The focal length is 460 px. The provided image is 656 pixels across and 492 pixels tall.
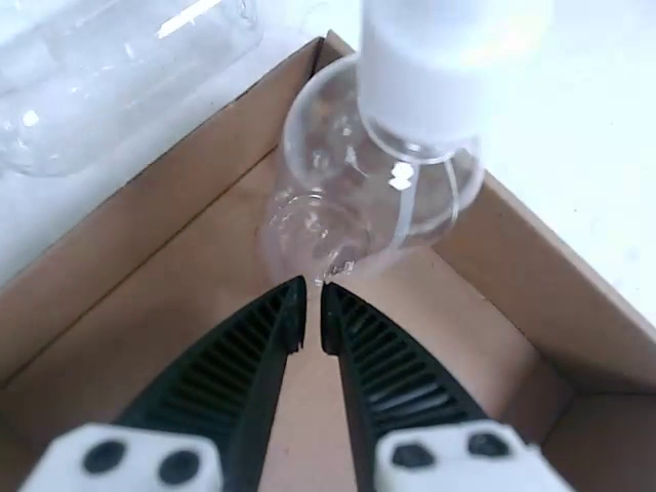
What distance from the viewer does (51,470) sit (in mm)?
67

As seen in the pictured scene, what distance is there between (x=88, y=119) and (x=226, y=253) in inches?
2.97

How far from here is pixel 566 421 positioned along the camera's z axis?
0.583ft

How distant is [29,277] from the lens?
11.9cm

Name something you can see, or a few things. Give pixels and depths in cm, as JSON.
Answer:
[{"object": "cardboard box", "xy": [155, 205], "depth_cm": 14.5}, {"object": "white worktop", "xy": [574, 185], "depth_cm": 21.9}]

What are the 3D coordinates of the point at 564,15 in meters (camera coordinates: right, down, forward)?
(0.124, -0.126, 0.253)

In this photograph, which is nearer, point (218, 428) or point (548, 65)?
point (218, 428)

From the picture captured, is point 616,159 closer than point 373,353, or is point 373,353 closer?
point 373,353

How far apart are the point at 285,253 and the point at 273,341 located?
0.07 m

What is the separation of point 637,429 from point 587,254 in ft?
0.28

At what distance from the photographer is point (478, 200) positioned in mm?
149

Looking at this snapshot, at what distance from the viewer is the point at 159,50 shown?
19.7cm

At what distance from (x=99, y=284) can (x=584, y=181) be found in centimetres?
21.2

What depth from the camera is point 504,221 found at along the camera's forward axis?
5.81 inches

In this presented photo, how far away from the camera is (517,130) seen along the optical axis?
0.728 feet

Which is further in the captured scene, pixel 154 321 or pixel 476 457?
pixel 154 321

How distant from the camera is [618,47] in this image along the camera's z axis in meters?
0.25

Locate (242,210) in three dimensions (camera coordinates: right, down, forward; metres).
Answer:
(-0.037, -0.014, 0.182)
